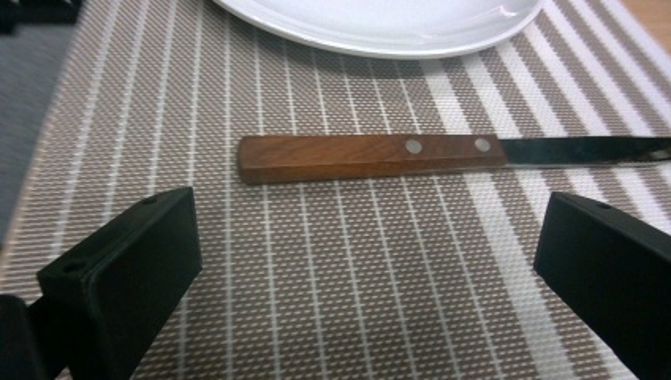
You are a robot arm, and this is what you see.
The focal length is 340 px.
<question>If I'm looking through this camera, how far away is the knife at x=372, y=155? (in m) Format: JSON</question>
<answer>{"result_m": 0.125}</answer>
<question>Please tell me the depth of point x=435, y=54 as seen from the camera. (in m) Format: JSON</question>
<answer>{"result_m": 0.142}</answer>
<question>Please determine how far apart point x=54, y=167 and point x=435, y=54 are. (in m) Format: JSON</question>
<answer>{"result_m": 0.149}</answer>
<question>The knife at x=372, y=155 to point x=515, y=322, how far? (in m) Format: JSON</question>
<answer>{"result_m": 0.072}</answer>
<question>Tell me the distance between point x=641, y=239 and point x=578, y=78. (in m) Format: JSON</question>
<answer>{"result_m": 0.142}</answer>
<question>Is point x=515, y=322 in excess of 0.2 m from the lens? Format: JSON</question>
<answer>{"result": false}</answer>
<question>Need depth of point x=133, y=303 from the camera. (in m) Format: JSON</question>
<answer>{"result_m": 0.061}</answer>
